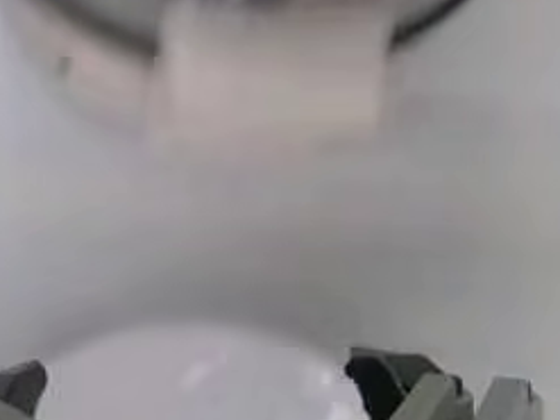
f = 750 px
- Does the plate at pixel 200,355 lie beyond 0.9 m of the camera?
1) No
2) Yes
- 1) No
- Tell me how far it is between pixel 200,239 and the plate at pixel 200,355.
1) 0.046 m
2) 0.071 m
- 2) 0.071 m
- At what distance from the camera does pixel 440,182 appear?
1) 0.255 m
2) 0.513 m
- 2) 0.513 m
- Would you say pixel 499,150 lies more than 1 m from where the camera is?
1) Yes
2) No
- 2) No
- Tell me how far into the scene pixel 198,307 sits, measured from the camera.
1) 0.242 m
2) 0.067 m
3) 0.128 m
4) 0.457 m
- 4) 0.457 m
- Can you tell how far pixel 143,282 is from the camera?
1) 0.452 m
2) 0.846 m
- 1) 0.452 m
